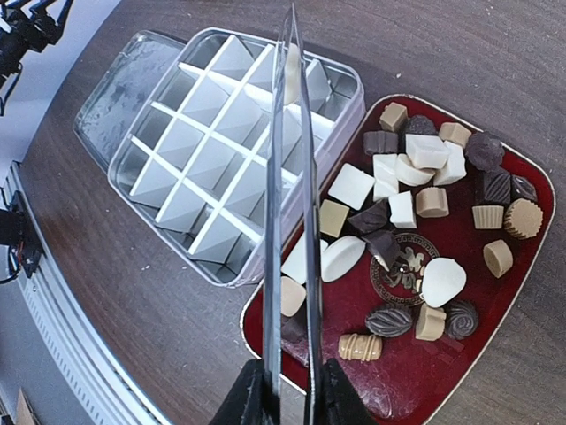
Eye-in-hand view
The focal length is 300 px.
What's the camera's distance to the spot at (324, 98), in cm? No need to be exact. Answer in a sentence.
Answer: Seen from the camera, the spot at (324, 98) lies at a depth of 25 centimeters.
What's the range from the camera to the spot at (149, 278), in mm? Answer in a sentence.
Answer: In this image, the depth of the spot at (149, 278) is roughly 284 millimeters.
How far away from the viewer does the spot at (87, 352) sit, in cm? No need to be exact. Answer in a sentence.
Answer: The spot at (87, 352) appears at a camera distance of 30 centimeters.
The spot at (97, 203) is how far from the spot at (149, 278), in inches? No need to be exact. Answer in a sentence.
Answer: In the real scene, the spot at (149, 278) and the spot at (97, 203) are separated by 5 inches, point to point.
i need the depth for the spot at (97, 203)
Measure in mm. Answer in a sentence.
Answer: The camera is separated from the spot at (97, 203) by 333 millimeters.
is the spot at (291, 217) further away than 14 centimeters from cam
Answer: Yes.
